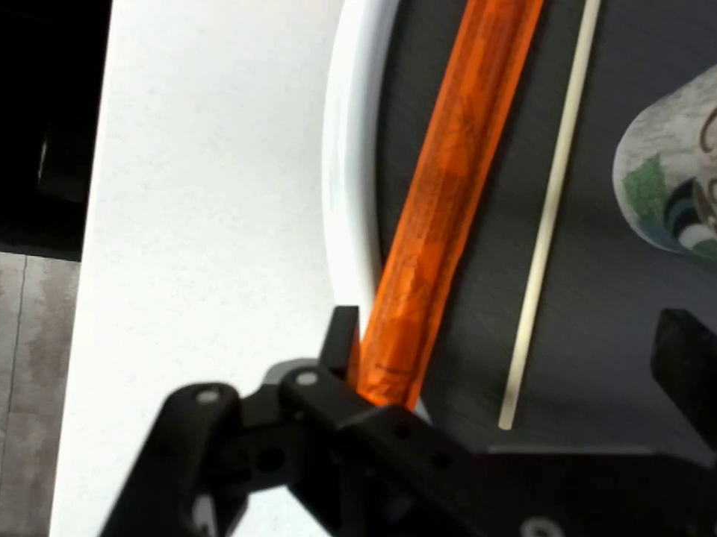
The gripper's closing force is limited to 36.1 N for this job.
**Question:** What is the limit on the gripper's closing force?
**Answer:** The closing force is limited to 36.1 N.

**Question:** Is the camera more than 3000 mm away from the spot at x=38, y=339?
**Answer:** No

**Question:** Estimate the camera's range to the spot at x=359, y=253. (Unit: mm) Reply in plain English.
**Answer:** 191 mm from the camera.

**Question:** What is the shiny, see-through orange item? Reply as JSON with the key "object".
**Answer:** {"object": "long orange wrapper"}

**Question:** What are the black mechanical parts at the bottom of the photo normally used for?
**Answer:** Gripping and holding objects

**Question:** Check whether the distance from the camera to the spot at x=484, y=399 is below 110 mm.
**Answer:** No

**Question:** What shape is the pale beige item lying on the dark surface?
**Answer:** It is a long, thin, straight rod.

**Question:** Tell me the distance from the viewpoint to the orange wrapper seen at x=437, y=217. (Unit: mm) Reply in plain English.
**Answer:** Roughly 186 mm.

